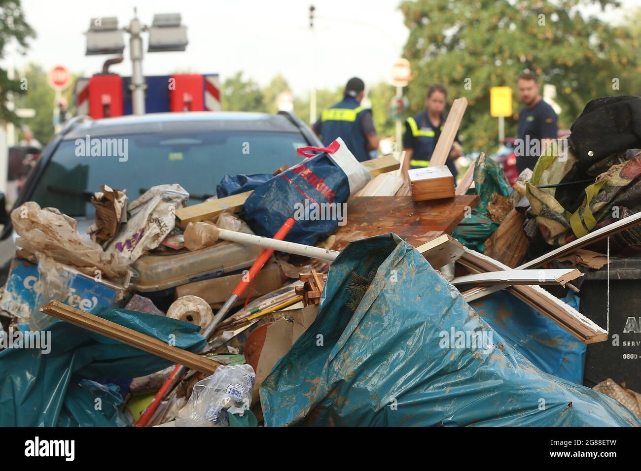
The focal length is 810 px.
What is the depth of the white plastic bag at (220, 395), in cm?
327.1
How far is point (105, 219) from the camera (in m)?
4.613
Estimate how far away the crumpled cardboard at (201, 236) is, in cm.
434.4
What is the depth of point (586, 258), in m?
3.818
